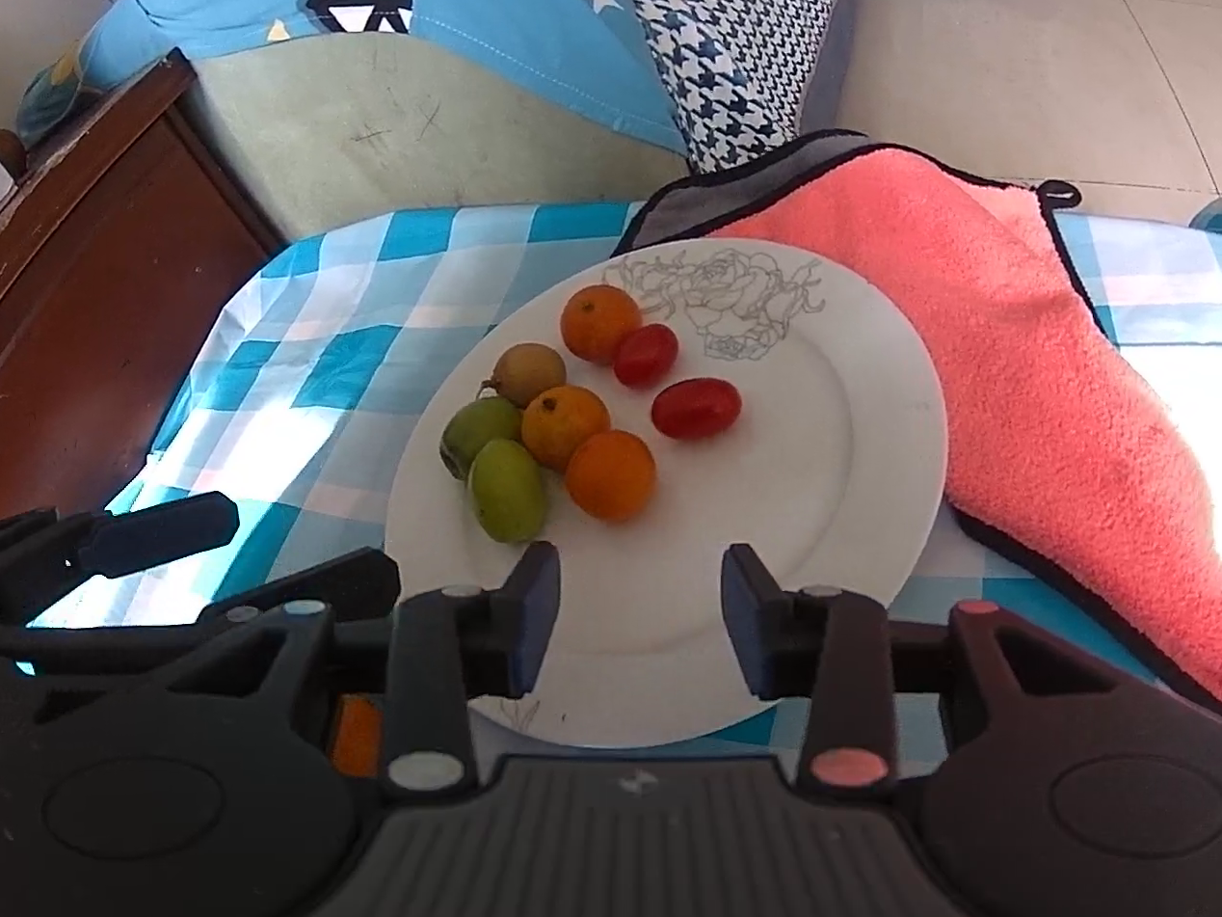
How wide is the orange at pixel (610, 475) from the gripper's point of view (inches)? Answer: About 1.1 inches.
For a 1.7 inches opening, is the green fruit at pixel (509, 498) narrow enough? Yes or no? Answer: Yes.
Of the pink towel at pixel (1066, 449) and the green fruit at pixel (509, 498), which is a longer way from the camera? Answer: The green fruit.
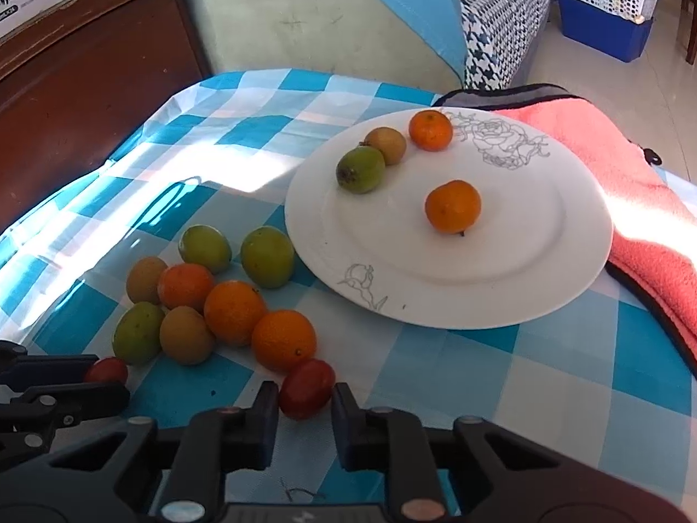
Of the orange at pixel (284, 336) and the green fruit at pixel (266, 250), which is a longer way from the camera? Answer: The green fruit.
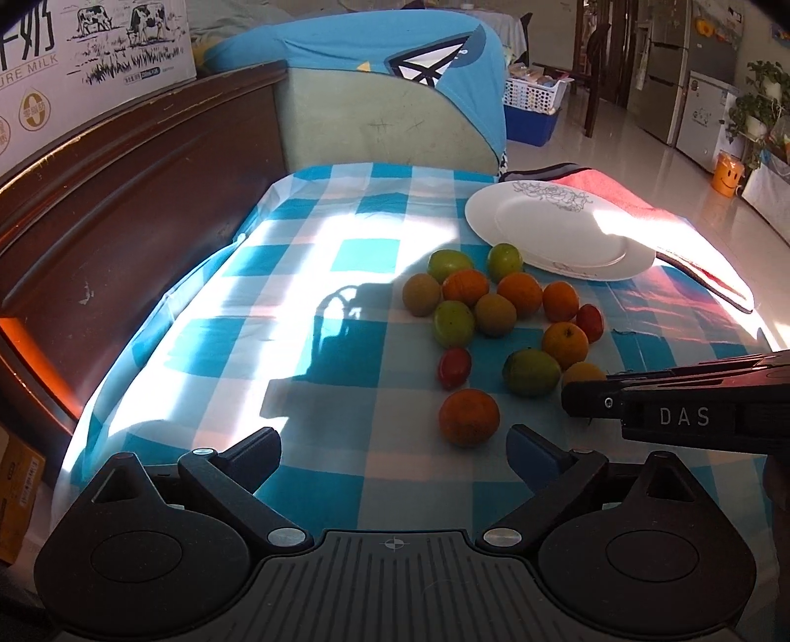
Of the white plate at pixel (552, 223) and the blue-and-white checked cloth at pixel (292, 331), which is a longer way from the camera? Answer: The white plate.
